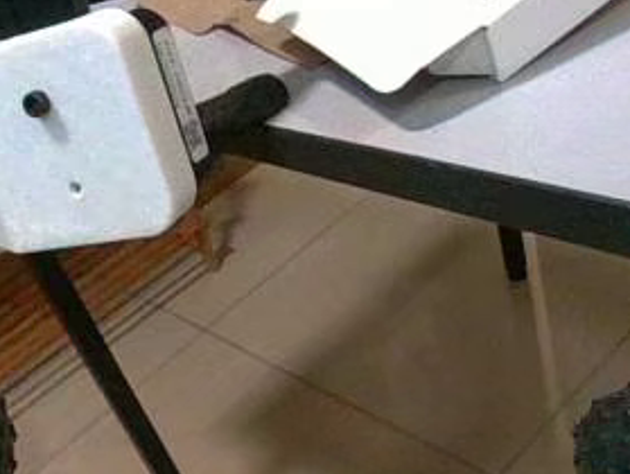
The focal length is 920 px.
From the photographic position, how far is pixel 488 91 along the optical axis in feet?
0.883

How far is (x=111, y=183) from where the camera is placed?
19.2 cm

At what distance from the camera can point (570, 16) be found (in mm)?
269

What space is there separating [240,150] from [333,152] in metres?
0.045

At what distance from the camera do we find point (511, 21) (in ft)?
0.841

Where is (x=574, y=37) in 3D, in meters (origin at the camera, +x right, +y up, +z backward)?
(0.075, 0.057, -0.280)

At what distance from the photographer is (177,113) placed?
7.88 inches

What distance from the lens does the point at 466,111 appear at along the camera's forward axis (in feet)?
0.866

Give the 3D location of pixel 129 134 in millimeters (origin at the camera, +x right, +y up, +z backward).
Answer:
(-38, 21, -187)

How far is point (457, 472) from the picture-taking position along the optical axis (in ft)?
3.321

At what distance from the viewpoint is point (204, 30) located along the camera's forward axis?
1.203 feet

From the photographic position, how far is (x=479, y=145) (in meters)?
0.247

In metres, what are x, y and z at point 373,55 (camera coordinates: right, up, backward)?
(0.016, 0.051, -0.266)
